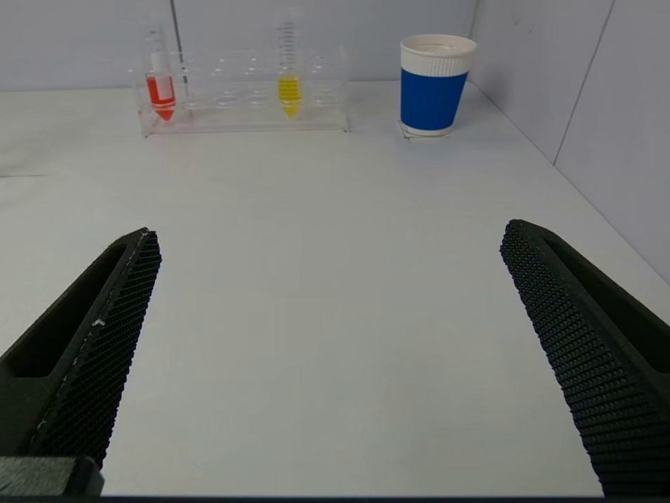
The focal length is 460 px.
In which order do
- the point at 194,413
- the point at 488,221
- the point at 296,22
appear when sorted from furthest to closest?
1. the point at 296,22
2. the point at 488,221
3. the point at 194,413

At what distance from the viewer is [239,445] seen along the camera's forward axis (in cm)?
22.3

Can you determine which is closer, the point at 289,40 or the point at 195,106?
the point at 195,106

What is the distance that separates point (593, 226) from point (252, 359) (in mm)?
297

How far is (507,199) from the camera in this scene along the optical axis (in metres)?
0.415

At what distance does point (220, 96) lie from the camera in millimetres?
521

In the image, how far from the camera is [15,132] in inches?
20.14

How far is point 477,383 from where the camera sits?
0.259 meters

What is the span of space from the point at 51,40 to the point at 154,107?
0.246 meters

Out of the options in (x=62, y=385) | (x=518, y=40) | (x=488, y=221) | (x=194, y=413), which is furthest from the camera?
(x=518, y=40)

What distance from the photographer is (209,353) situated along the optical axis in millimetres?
267

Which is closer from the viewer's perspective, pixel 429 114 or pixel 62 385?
pixel 62 385

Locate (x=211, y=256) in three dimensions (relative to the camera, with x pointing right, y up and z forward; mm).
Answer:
(-95, -4, 339)

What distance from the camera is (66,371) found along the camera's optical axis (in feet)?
0.240

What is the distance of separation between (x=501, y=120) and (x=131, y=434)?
1.671 feet

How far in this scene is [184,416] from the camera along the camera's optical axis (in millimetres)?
234

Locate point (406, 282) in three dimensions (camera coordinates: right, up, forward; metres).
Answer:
(0.049, -0.022, 0.324)

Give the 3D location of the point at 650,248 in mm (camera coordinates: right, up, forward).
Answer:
(227, 2, 347)

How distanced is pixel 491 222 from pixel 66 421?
0.364 m

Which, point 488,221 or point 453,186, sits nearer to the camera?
point 488,221

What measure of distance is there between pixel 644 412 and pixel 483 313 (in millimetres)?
233

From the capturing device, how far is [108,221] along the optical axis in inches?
14.66

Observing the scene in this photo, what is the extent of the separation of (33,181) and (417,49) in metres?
0.417
